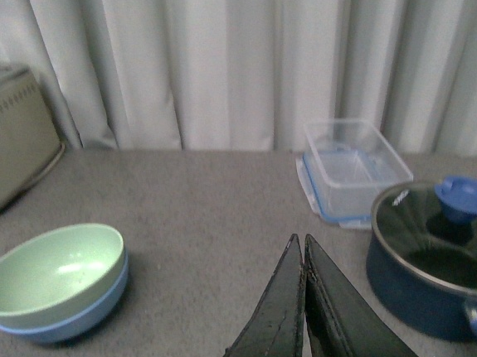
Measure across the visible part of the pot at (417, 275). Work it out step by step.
Actual span ≈ 16.7 cm
Opposite edges: (448, 177), (448, 340)
Span in the image = 340 - 177 = 163 px
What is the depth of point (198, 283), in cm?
40.6
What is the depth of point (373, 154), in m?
0.628
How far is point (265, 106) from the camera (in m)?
0.637
